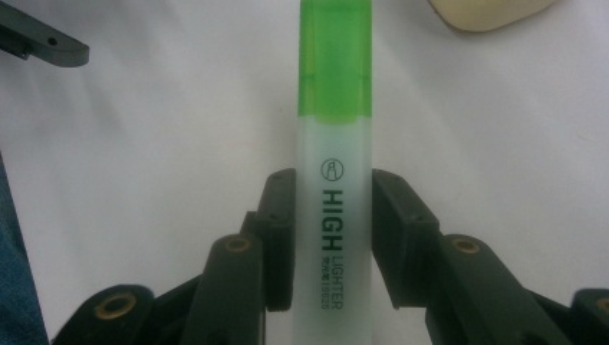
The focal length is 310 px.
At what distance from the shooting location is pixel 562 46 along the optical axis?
0.170 meters

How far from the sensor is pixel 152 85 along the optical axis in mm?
179

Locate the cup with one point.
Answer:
[494,10]

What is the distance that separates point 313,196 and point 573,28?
193 mm

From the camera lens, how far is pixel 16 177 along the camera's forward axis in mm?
168

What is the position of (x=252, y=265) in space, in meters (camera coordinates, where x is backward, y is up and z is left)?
(-0.061, -0.018, 0.010)

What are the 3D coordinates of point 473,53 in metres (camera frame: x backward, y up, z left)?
(-0.172, 0.066, -0.094)

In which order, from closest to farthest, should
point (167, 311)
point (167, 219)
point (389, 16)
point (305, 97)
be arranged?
point (167, 311) < point (305, 97) < point (167, 219) < point (389, 16)

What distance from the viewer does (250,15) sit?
187mm

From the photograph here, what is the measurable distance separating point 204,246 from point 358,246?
0.098 m

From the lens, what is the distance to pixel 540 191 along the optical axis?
0.152m

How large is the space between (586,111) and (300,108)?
166 mm

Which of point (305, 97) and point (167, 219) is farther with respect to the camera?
point (167, 219)

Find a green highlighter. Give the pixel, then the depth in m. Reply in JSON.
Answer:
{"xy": [333, 178], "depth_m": 0.082}

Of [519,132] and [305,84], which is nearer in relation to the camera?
[305,84]

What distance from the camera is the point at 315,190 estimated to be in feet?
0.270

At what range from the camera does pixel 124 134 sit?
6.76 inches

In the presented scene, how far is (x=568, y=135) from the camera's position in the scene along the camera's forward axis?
0.517 feet

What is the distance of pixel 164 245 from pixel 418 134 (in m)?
0.142
